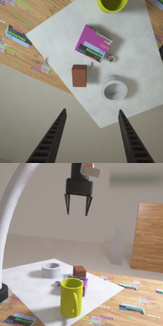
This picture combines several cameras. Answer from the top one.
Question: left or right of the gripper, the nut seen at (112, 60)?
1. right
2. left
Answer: 1

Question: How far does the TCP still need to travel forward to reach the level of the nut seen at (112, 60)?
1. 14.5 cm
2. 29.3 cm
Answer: 2

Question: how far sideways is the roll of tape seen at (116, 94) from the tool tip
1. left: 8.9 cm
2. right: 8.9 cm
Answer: 2

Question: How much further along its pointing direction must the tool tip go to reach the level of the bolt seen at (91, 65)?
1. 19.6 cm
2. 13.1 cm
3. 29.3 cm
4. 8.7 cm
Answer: 3

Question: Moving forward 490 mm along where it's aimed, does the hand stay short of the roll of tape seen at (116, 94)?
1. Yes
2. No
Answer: 2

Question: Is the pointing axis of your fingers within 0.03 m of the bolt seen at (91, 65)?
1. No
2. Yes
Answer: 1

